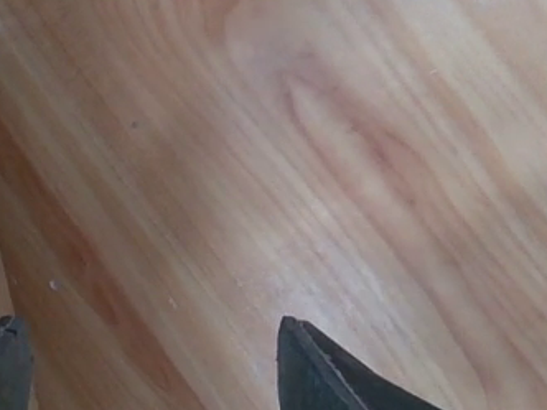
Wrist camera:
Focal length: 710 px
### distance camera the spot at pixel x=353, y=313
20.8cm

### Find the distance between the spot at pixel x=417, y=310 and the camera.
20.2cm

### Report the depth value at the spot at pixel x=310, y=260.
20.7cm

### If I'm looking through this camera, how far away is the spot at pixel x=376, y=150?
19.6cm

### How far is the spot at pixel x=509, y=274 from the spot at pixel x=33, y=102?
14.8cm

